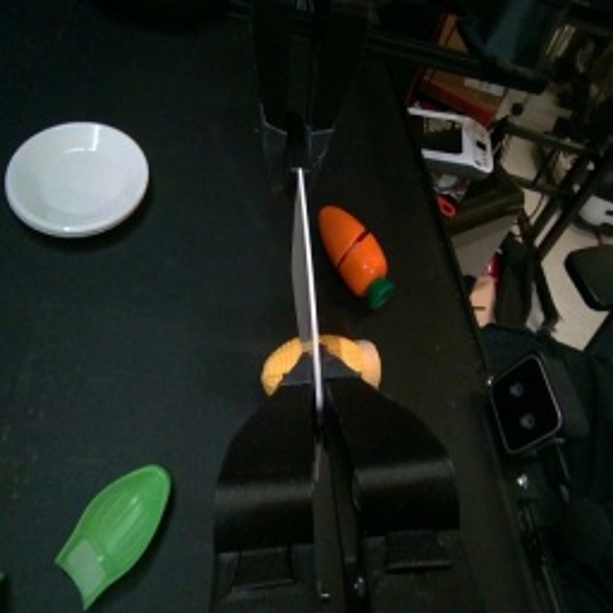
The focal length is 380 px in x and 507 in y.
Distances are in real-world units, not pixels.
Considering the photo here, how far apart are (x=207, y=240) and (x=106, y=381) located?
0.116 metres

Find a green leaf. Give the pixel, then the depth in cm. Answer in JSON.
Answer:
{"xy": [116, 527], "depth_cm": 19.4}

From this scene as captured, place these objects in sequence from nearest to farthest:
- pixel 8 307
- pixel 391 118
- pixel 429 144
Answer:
pixel 8 307 < pixel 391 118 < pixel 429 144

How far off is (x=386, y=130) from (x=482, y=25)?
324 mm

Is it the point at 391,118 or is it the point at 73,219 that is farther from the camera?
the point at 391,118

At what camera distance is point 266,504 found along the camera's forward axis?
7.0 centimetres

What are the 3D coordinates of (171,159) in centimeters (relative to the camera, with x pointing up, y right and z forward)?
(10.6, -12.8, 35.0)

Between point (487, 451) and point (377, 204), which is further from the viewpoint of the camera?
point (377, 204)

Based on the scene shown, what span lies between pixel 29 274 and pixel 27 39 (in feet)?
0.809

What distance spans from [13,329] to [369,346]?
239mm

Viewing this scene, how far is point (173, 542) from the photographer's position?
0.688ft

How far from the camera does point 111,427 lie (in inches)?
9.07

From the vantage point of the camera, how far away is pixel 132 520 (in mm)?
197

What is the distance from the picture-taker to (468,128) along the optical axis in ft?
2.501

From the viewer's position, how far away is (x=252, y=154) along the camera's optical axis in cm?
37.8

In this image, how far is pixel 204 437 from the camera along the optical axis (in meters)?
0.240

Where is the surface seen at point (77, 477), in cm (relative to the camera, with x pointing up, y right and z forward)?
(-7.3, -13.2, 21.4)

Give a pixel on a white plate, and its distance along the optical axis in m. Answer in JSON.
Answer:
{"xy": [77, 178], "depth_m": 0.307}

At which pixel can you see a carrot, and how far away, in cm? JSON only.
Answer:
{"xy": [357, 252], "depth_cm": 30.2}

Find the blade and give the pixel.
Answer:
(307, 264)

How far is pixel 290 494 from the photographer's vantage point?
7.1cm
